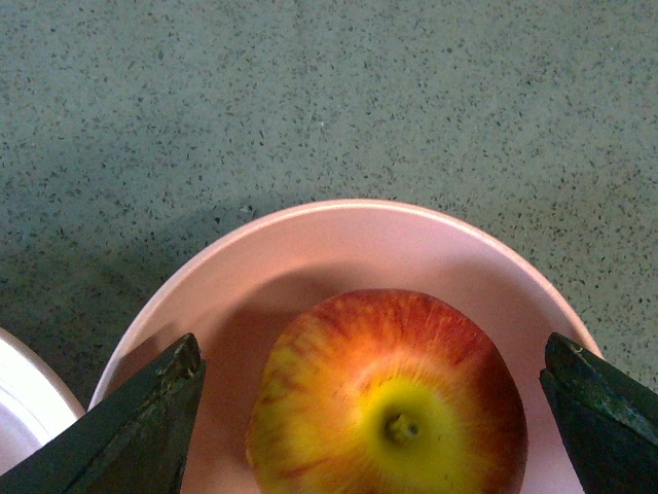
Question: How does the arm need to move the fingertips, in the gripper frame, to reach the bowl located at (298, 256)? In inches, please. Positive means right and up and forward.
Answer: [-0.7, +0.2, +1.2]

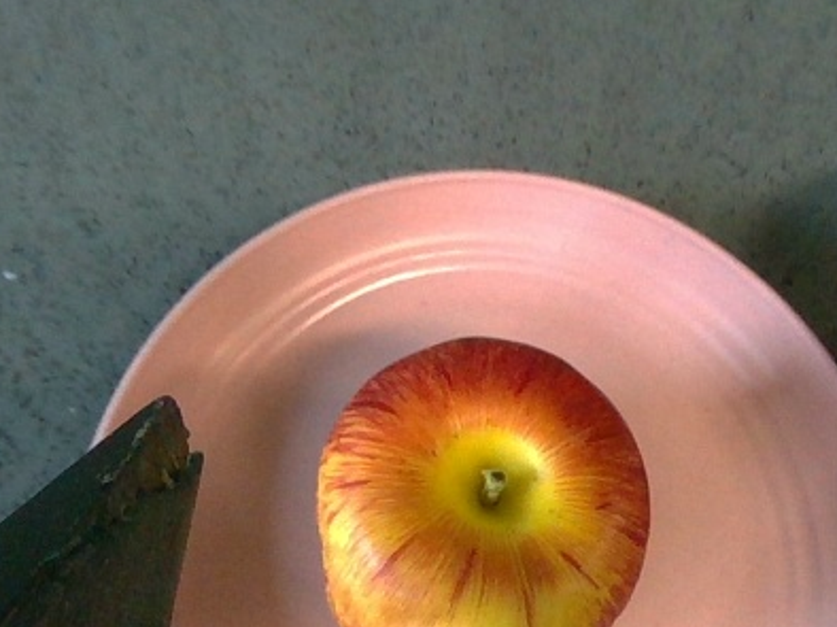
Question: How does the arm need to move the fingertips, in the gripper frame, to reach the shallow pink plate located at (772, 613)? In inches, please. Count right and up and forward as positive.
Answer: [+2.8, -4.6, +2.2]

